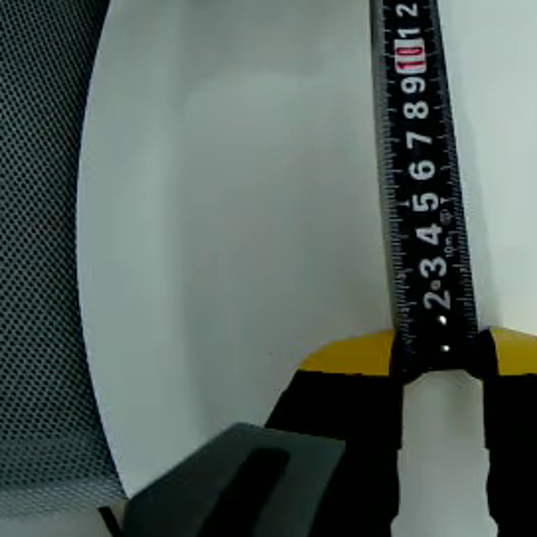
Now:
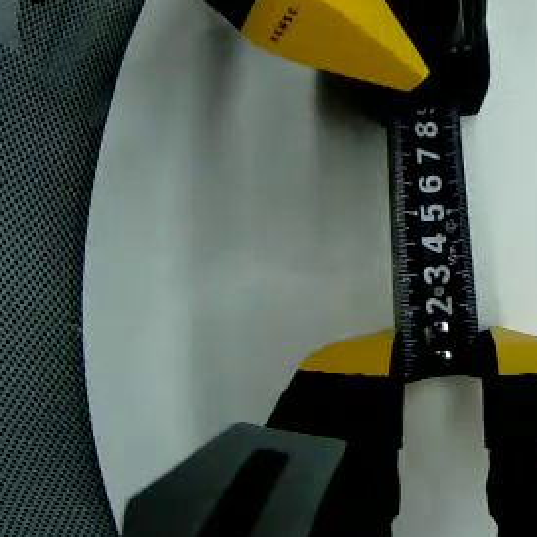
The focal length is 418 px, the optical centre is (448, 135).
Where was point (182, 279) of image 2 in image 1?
[173, 129]
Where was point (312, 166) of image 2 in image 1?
[299, 11]
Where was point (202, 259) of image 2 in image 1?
[193, 106]
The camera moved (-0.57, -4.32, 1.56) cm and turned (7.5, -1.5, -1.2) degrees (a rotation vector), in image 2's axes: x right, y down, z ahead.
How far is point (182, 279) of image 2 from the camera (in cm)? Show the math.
Match in image 1: (173, 129)
Lens distortion: too large to triangulate
Depth ≈ 13.6 cm
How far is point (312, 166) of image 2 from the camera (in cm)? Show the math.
Match in image 1: (299, 11)
Lens distortion: too large to triangulate
Depth ≈ 15.3 cm
